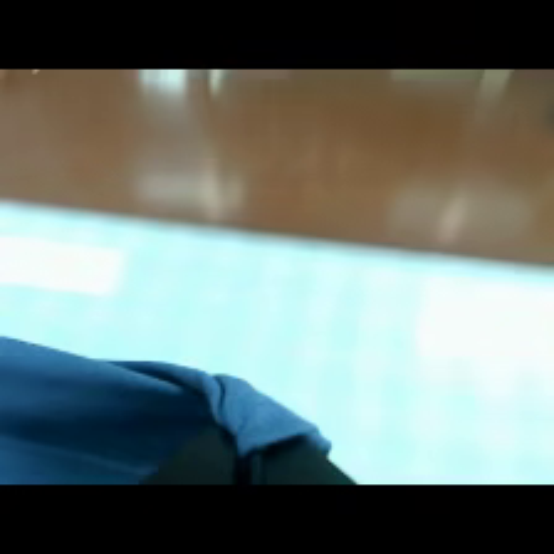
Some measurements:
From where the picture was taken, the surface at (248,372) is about 739 mm away.
